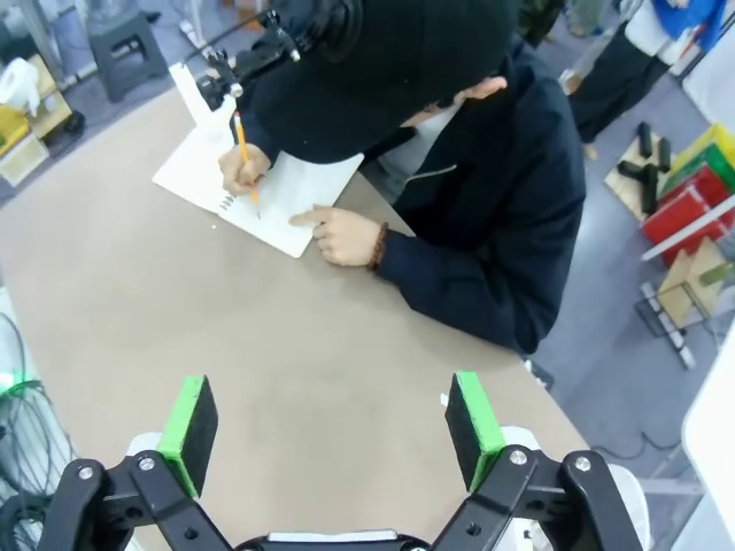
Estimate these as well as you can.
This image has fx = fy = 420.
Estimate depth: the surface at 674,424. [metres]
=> Depth: 1.527 m.
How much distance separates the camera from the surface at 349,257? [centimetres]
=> Depth: 56.3 cm.
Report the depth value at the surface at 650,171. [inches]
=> It's about 72.5 in away.
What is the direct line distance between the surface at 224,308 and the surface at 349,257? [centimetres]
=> Roughly 18.6 cm in a straight line.
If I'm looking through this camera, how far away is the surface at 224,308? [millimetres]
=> The camera is 553 mm from the surface at 224,308.
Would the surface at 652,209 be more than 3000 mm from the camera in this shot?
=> no
